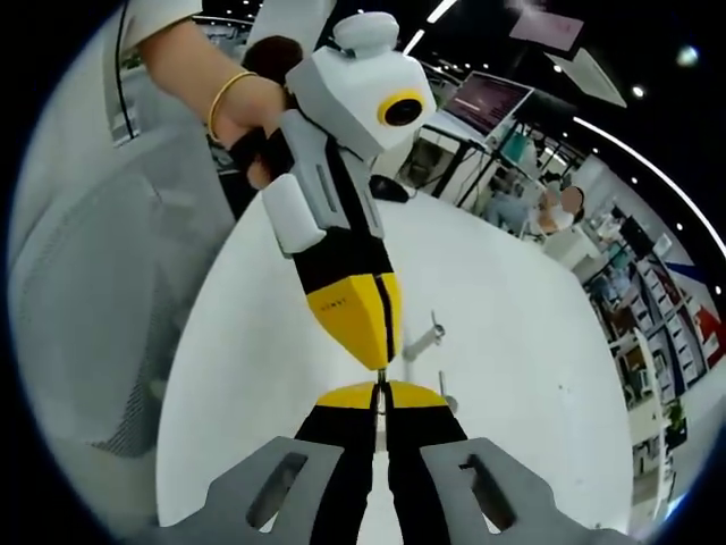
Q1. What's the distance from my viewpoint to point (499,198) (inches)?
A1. 80.4in

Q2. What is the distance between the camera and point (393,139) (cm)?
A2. 13.6cm

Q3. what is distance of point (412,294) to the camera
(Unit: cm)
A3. 33.0cm

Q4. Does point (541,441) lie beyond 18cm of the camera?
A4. yes

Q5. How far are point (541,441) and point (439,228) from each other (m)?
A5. 0.450m

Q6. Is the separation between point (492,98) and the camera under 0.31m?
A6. no

